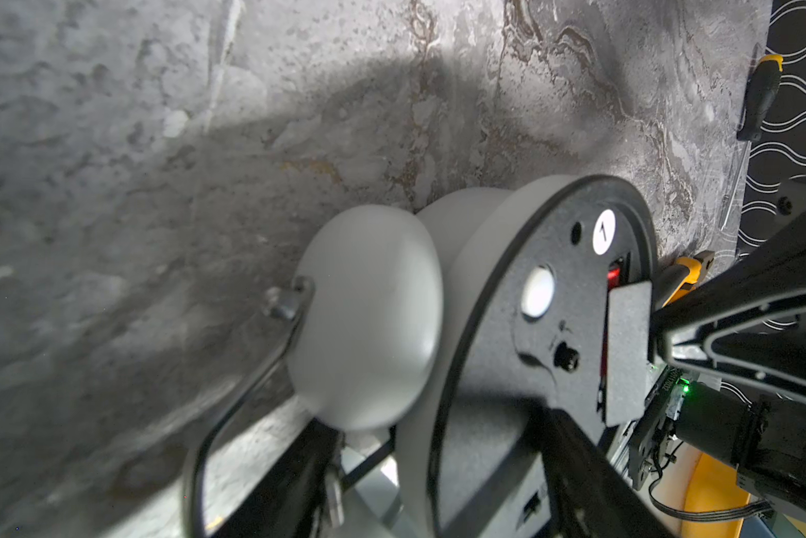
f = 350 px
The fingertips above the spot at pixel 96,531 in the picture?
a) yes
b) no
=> a
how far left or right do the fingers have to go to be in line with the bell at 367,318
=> 1.5 cm to the left
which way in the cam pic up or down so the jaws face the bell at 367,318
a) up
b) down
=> a
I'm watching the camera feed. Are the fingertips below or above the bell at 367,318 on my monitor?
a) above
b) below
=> b
